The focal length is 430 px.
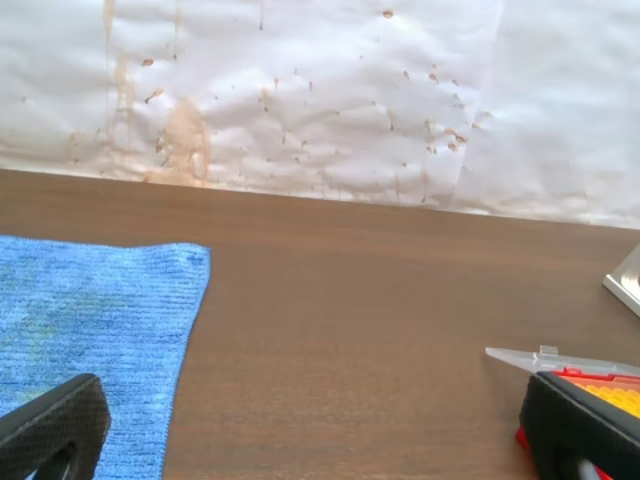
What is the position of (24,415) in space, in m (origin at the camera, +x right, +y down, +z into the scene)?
(-0.053, 0.031, 0.075)

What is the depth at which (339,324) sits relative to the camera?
39.0 centimetres

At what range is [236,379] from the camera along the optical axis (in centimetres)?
31.7

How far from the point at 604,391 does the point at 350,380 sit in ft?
0.551

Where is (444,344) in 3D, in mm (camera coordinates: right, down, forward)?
(111, 93, 389)

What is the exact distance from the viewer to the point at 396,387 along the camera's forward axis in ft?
1.101

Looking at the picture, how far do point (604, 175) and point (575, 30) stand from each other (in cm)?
22.1

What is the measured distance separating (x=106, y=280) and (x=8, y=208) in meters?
0.199

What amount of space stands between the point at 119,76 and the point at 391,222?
0.400 metres

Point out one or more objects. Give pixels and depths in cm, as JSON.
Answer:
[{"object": "white wall", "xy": [314, 92], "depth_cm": 56.9}]

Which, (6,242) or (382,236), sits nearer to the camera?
(6,242)

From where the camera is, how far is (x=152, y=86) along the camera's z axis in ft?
1.795

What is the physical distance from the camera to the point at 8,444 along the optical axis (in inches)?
2.69

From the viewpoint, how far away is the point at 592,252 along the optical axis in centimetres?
59.9

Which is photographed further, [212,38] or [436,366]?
[212,38]

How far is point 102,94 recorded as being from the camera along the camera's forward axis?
54.5 cm

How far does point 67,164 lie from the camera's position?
580 millimetres

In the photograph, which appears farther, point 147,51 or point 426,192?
point 426,192
